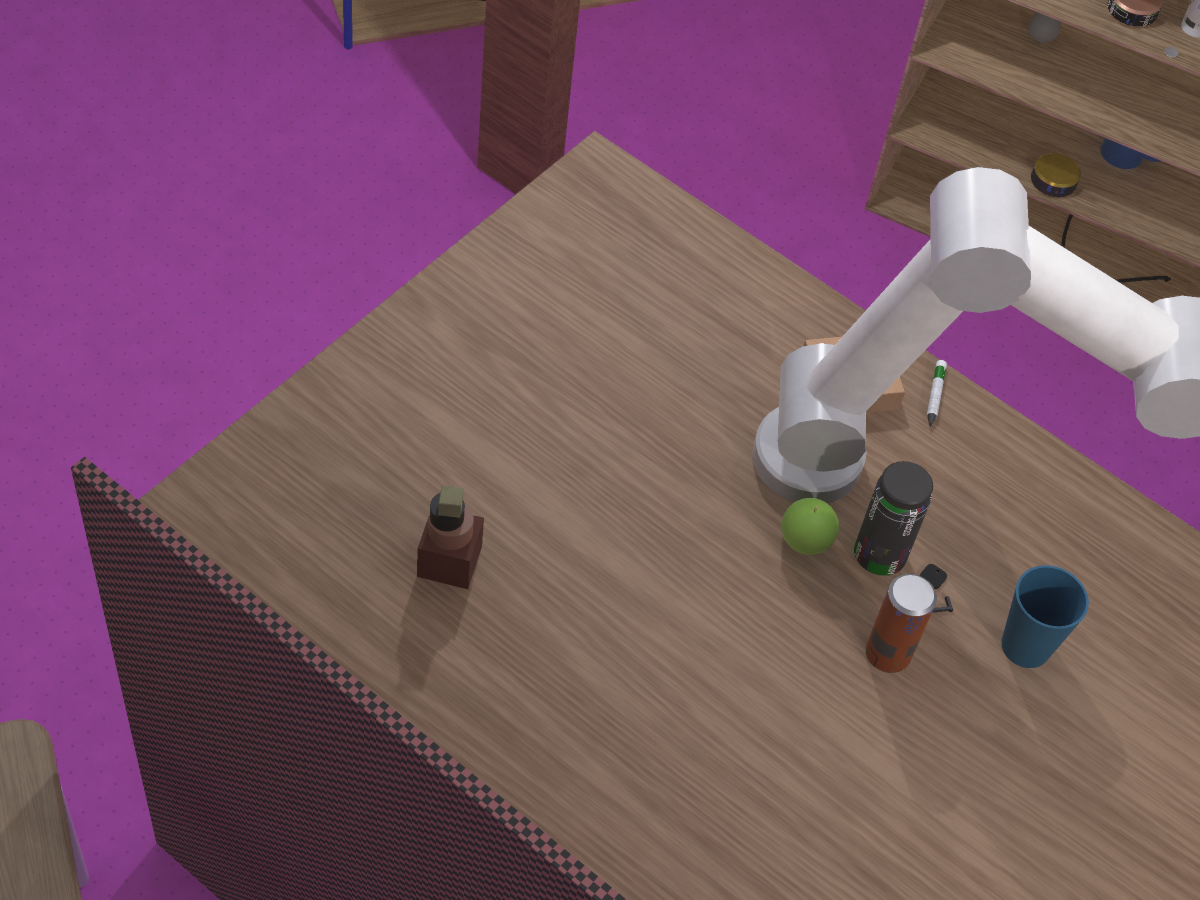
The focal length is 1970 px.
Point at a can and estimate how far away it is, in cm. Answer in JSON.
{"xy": [900, 623], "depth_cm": 212.7}
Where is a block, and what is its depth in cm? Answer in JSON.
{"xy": [450, 501], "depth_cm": 213.6}
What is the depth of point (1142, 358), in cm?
202.2
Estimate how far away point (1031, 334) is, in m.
3.646
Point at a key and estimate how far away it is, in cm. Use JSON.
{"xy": [934, 575], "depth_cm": 229.3}
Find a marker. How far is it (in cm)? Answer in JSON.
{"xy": [936, 391], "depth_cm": 244.0}
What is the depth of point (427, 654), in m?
2.178
